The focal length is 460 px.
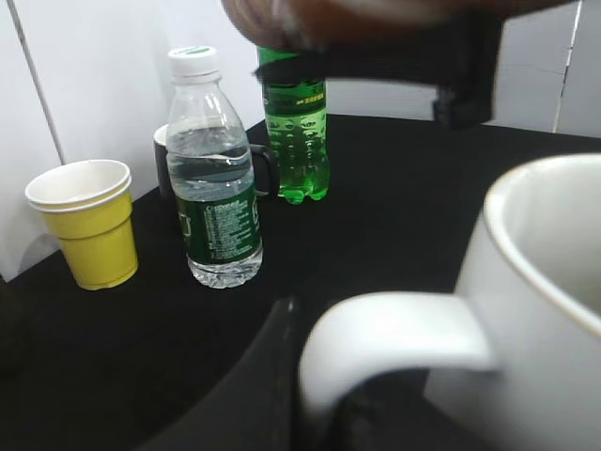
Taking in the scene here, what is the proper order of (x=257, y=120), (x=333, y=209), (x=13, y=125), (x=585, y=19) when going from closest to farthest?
(x=13, y=125) < (x=333, y=209) < (x=585, y=19) < (x=257, y=120)

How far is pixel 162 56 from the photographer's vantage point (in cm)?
50.4

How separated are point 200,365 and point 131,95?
0.988 feet

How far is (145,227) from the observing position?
17.39 inches

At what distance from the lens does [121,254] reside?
0.36 metres

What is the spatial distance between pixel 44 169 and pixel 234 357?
0.24 metres

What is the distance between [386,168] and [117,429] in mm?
374

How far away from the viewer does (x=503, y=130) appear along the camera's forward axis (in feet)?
1.98

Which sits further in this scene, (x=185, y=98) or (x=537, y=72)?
(x=537, y=72)

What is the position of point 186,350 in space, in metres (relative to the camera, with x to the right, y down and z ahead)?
(-0.074, 0.092, 0.301)

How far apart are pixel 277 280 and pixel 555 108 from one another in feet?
1.48

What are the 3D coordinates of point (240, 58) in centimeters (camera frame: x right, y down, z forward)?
(-8.1, -20.5, 63.0)

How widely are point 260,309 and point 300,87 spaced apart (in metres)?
0.20

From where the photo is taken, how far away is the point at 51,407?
0.27 meters

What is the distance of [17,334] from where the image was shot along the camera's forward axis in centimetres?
28.5

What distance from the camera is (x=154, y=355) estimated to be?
300 mm

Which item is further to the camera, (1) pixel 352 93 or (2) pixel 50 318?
(1) pixel 352 93

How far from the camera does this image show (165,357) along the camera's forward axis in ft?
0.98

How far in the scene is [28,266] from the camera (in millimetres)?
396

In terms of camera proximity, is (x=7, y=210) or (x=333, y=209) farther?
(x=333, y=209)

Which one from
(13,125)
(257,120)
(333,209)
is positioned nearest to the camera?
(13,125)

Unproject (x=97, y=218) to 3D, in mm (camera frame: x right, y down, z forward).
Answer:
(-145, 6, 332)
